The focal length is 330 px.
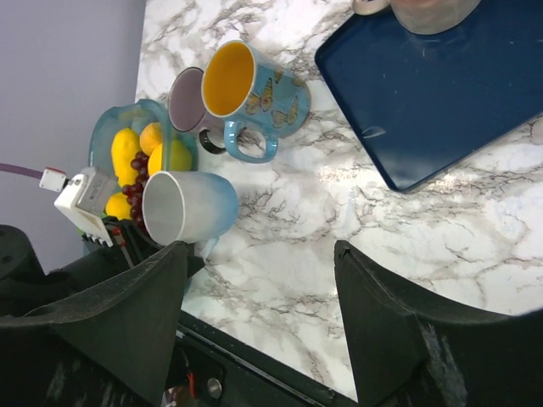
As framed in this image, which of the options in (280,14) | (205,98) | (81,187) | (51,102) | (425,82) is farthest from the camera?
(51,102)

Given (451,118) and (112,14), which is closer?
(451,118)

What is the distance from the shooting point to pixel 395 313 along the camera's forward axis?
0.243 feet

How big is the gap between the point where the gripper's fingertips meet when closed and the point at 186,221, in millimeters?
229

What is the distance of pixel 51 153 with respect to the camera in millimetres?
623

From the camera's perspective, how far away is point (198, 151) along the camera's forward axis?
0.566m

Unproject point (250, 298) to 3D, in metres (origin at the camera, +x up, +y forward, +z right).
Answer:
(-0.137, 0.487, -0.034)

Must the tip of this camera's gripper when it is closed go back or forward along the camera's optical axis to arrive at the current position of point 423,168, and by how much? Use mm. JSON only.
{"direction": "forward", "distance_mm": 197}

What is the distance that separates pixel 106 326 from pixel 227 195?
337 mm

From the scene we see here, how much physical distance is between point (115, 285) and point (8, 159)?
0.642m

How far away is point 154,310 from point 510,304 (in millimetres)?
324

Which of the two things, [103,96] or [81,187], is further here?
[103,96]

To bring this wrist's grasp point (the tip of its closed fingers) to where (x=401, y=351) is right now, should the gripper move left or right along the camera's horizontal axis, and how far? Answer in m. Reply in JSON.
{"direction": "right", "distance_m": 0.034}

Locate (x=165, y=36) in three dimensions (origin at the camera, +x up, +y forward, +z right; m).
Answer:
(0.329, 0.642, -0.210)

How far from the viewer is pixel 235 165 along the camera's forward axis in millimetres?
514

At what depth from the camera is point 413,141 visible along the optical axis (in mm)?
353

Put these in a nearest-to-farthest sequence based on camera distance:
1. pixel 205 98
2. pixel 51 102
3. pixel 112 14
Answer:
pixel 205 98
pixel 51 102
pixel 112 14

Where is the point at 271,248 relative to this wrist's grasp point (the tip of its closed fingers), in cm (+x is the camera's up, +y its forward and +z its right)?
(-4.1, 31.7, 0.3)

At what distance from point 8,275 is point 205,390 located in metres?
0.396

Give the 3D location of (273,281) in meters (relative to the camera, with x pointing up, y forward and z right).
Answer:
(-0.106, 0.463, 0.000)

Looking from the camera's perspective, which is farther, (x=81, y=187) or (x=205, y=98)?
(x=205, y=98)

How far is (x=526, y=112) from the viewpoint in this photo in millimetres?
296

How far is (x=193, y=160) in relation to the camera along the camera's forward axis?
1.832 ft

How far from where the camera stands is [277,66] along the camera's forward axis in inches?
14.85

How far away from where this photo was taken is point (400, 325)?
0.072 metres

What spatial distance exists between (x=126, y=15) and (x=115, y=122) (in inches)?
10.49

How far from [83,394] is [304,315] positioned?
38.4cm
